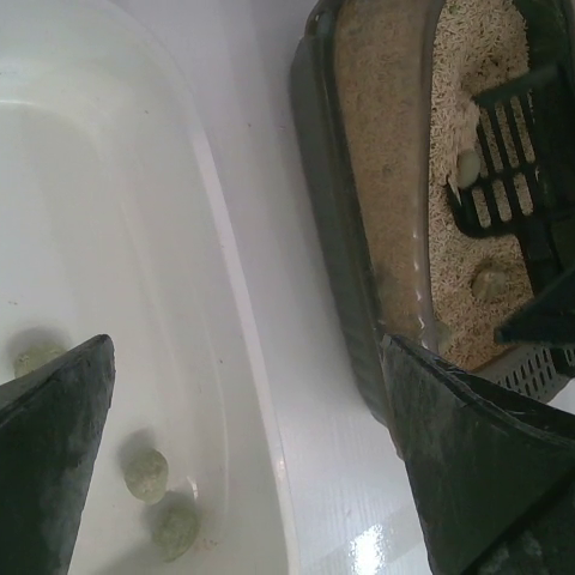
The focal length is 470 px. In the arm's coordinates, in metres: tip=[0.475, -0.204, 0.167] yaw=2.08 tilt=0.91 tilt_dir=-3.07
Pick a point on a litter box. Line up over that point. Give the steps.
Litter box: at (522, 370)
Spot straight below the gripper: (130, 304)
Gap right in the picture ≈ 0.300 m
Gap up in the picture ≈ -0.068 m
Picture right, in the arm's axes = (cos(yaw), sin(yaw)) = (cos(2.08), sin(2.08)) = (-0.487, 0.873)
Picture up, in the arm's axes = (-sin(yaw), cos(yaw)) = (-0.873, -0.487)
Move = gap right × picture right + gap up × picture up = 0.300 × (-0.487, 0.873) + (-0.068) × (-0.873, -0.487) = (-0.087, 0.295) m
New position = tip + move = (0.475, -0.204) + (-0.087, 0.295) = (0.388, 0.091) m
Distance to move = √((-0.087)² + 0.295²) = 0.308 m
Lined up before moving (within 0.02 m)? 0.308 ≥ 0.02, so no
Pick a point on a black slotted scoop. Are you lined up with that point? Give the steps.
Black slotted scoop: at (542, 179)
Spot straight below the gripper: (130, 304)
Gap right in the picture ≈ 0.288 m
Gap up in the picture ≈ 0.083 m
Picture right, in the arm's axes = (cos(yaw), sin(yaw)) = (cos(2.08), sin(2.08)) = (-0.487, 0.873)
Picture up, in the arm's axes = (-sin(yaw), cos(yaw)) = (-0.873, -0.487)
Move = gap right × picture right + gap up × picture up = 0.288 × (-0.487, 0.873) + 0.083 × (-0.873, -0.487) = (-0.213, 0.211) m
New position = tip + move = (0.475, -0.204) + (-0.213, 0.211) = (0.262, 0.007) m
Distance to move = √((-0.213)² + 0.211²) = 0.300 m
Lined up (within 0.02 m)? 0.300 ≥ 0.02, so no
